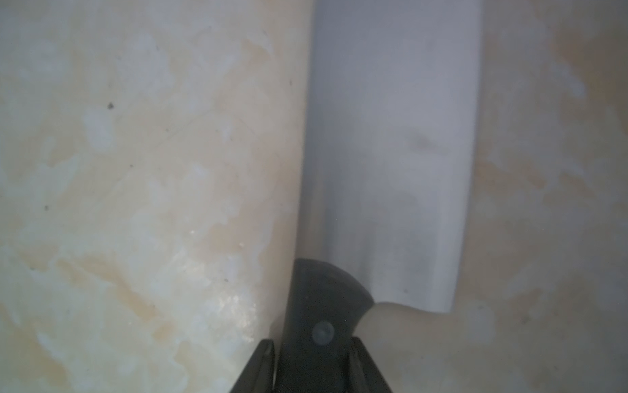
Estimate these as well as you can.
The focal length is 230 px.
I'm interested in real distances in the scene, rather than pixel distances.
Q1. Distance of the spot at pixel (260, 125) relative to the spot at pixel (490, 206)?
A1. 95 millimetres

Q2. Could you estimate how far the spot at pixel (445, 184) is from the camera?
A2. 92 millimetres

Q3. Is the spot at pixel (558, 31) less than 200 millimetres from the camera? (yes/no)
A3. yes

Q4. What's the camera's distance to the spot at pixel (490, 206)?
A4. 90 millimetres

